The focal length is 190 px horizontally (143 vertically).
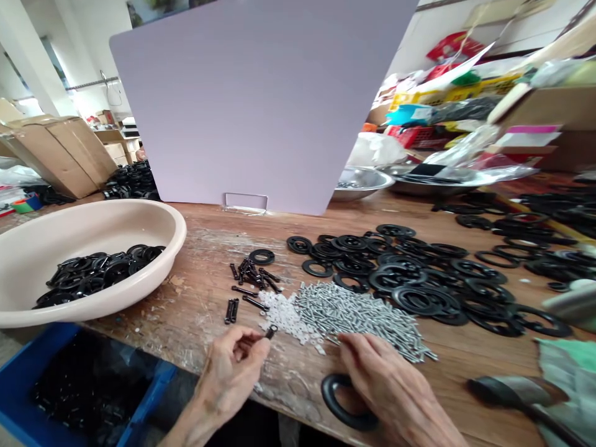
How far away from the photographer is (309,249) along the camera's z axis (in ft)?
1.784

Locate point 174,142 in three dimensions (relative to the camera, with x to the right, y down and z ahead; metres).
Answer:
(-0.326, -0.318, 0.477)

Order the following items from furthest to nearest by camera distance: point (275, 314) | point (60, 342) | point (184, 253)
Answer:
point (60, 342) → point (184, 253) → point (275, 314)

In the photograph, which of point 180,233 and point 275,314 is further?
point 275,314

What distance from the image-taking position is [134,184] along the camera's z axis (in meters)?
0.687

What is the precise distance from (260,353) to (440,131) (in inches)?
70.85

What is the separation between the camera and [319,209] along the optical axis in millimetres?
705

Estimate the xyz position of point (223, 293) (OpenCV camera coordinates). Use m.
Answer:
(-0.135, 0.186, 0.370)

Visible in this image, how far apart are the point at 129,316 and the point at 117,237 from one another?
0.298m

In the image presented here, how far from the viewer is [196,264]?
417 mm

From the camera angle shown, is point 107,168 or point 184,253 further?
point 107,168

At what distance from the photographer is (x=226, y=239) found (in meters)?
0.527

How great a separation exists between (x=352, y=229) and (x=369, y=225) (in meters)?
0.065

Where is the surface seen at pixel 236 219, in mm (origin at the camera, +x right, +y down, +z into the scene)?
(-180, -16, 626)

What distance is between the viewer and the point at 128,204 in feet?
1.190

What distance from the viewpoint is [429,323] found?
0.455 metres

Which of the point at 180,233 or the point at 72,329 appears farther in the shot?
the point at 72,329

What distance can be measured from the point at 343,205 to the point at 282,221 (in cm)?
25.8

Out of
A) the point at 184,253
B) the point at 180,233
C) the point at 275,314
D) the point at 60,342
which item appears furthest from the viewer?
the point at 60,342

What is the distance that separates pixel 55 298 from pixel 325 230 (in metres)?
0.687

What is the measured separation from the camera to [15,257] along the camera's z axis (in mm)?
200

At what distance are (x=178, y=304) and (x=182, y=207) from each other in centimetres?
48.7

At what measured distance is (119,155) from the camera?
119.7 cm
